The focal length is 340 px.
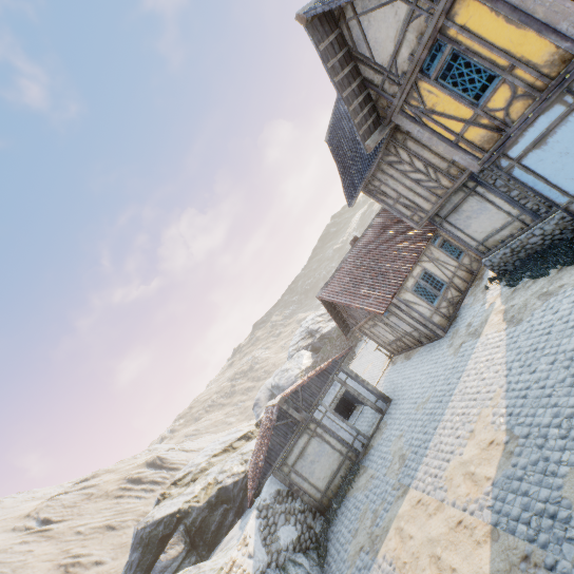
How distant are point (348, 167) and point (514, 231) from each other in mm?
6977

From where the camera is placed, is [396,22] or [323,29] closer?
[396,22]

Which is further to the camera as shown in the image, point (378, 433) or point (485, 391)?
point (378, 433)

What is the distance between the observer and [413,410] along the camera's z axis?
534 inches

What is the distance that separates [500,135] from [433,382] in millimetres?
9311

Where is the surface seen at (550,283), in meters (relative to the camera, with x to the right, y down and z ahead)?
(8.33, -0.12, 10.29)

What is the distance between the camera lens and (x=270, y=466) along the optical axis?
1498 cm

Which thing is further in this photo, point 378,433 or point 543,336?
point 378,433

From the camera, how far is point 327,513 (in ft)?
47.6

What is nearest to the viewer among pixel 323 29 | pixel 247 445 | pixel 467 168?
pixel 323 29

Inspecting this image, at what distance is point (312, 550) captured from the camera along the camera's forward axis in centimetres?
1311

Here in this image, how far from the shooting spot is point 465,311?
593 inches

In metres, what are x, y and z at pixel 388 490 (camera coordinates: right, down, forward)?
(3.48, 6.85, 11.43)

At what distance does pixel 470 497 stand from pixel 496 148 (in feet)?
28.8

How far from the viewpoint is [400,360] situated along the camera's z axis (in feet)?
63.5

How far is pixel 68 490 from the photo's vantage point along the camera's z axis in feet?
186

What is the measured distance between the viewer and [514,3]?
6.44 meters

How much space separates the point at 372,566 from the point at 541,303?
9136 millimetres

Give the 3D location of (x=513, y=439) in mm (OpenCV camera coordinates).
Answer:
(5279, 3535, 7704)

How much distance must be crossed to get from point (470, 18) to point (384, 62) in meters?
2.26

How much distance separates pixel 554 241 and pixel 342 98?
871 centimetres

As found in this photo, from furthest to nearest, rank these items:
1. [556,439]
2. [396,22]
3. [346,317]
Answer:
[346,317]
[396,22]
[556,439]

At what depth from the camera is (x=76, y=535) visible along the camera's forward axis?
44.5 meters
